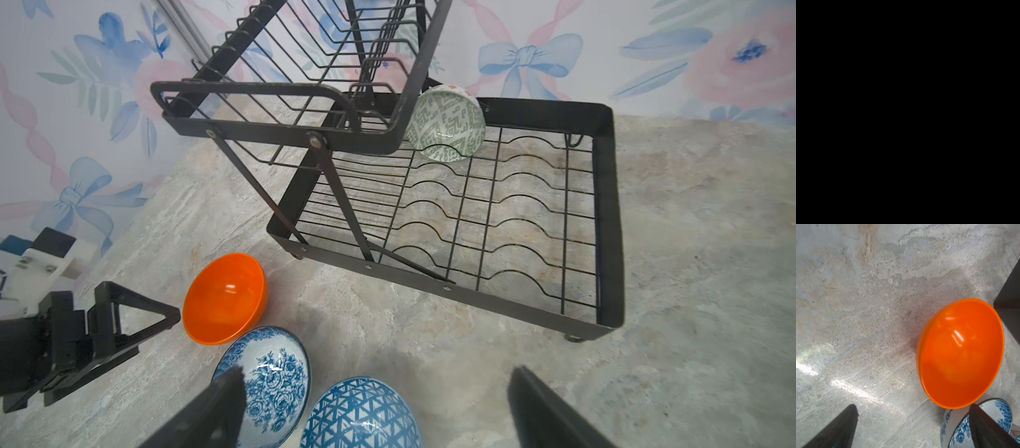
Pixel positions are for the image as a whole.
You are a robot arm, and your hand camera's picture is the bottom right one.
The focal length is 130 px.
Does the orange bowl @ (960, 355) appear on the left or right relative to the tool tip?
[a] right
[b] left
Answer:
a
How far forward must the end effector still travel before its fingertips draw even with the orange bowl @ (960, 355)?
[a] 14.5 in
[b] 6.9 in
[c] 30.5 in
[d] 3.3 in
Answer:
d
